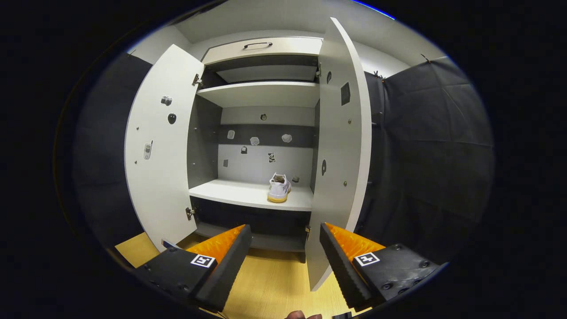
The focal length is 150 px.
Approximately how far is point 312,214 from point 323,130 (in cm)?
27.8

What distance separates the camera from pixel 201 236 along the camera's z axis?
557mm

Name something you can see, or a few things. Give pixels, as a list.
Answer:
- handle (256,44)

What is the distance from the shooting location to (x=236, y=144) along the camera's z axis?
2.333 feet

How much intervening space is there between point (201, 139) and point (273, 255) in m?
0.67

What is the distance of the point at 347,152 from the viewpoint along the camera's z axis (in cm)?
19.6

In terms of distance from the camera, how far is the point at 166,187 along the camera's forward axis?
0.33 metres

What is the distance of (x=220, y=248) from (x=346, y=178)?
18.8 centimetres

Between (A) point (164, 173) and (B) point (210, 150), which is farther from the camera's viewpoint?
(B) point (210, 150)

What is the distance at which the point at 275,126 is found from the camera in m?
0.69

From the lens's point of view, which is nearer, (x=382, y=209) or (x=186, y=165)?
(x=186, y=165)

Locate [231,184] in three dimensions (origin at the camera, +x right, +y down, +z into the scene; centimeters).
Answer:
(-25.6, 11.7, 63.9)

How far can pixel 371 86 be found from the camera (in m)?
0.88

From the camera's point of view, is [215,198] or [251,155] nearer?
[215,198]

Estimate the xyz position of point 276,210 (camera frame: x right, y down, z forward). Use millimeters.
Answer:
(-42, 288, 726)

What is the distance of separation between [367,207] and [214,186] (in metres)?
1.15

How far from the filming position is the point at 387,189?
0.83 metres

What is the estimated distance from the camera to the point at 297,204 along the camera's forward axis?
0.45 metres
